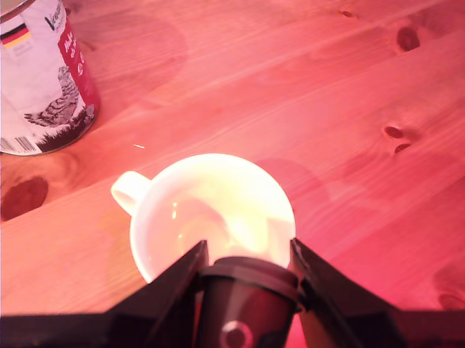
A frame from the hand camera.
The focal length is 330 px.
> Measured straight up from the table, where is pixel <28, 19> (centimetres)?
10.7
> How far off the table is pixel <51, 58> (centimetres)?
7.7
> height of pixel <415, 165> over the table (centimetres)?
0.0
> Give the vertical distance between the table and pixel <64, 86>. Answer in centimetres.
5.4
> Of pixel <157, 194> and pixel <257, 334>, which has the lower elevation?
pixel <157, 194>
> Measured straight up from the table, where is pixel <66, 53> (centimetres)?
7.1
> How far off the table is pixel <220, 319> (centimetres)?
13.6
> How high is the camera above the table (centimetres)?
23.1
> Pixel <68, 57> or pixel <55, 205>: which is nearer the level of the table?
pixel <55, 205>
